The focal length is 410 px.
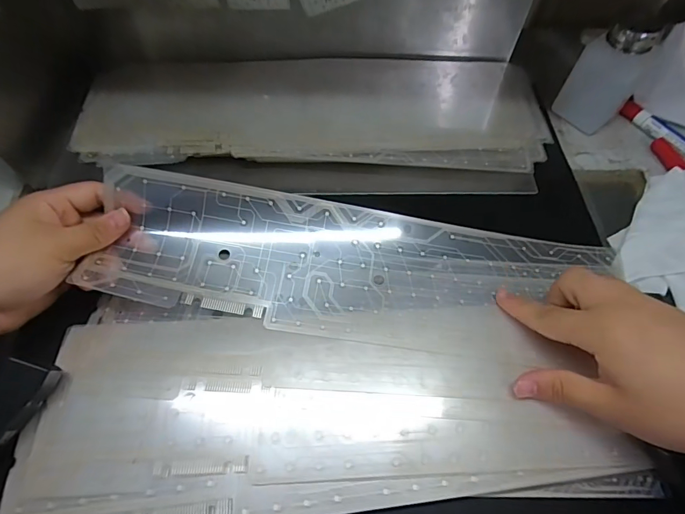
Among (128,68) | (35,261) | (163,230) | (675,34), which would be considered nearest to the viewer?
(35,261)

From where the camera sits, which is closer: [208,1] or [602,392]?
[602,392]

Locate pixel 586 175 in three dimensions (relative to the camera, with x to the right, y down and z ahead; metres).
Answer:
(0.240, -0.081, 0.402)

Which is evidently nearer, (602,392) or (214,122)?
(602,392)

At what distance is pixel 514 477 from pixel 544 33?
51.8 cm

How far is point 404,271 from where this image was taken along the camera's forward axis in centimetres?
32.9

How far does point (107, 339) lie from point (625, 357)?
341mm

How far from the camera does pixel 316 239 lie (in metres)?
0.333

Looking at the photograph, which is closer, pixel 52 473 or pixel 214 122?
pixel 52 473

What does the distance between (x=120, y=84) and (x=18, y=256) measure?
0.250 meters

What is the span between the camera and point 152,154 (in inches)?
15.06

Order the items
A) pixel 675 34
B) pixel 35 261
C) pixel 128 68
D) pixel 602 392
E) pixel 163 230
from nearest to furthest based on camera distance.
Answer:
1. pixel 602 392
2. pixel 35 261
3. pixel 163 230
4. pixel 675 34
5. pixel 128 68

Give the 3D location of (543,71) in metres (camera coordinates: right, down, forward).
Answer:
(0.240, -0.221, 0.489)

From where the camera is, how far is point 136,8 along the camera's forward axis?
0.412 m

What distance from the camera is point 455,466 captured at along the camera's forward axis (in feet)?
0.855

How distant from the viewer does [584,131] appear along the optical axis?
43.0cm

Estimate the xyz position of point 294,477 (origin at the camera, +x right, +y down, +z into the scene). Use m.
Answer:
(-0.030, 0.138, 0.257)

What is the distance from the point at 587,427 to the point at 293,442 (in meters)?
0.195

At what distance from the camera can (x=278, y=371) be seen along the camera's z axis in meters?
0.288

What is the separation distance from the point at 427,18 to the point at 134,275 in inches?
14.47

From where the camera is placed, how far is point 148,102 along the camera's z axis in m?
0.420

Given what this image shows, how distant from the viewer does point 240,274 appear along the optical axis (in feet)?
1.052

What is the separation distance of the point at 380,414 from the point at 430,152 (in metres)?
0.238
